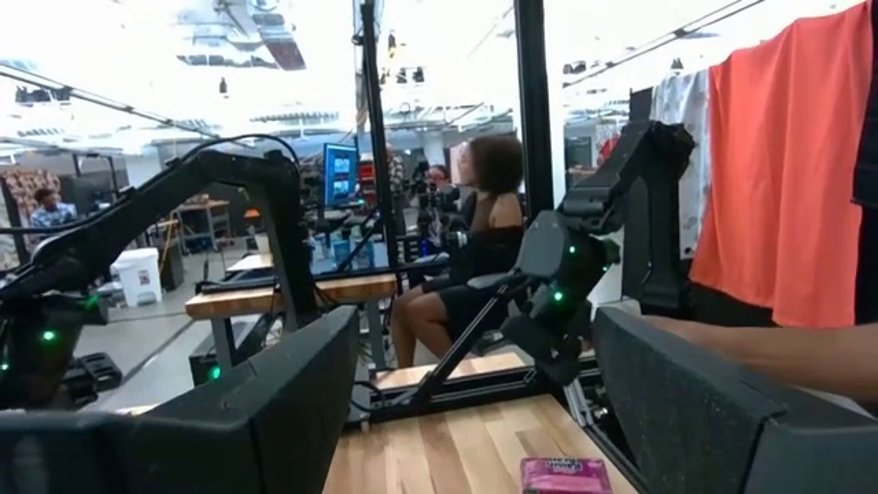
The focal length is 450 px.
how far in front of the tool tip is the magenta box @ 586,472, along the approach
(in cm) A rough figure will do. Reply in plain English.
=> In the pointing direction, the distance still to close between the jaws and the magenta box @ 586,472 is 19 cm.
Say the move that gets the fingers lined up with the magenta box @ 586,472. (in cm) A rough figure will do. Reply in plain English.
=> Lining the jaws up with the magenta box @ 586,472 requires a translation of 11 cm to the right and 24 cm down.
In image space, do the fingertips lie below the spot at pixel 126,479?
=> No.
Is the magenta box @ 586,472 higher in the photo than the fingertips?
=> No.
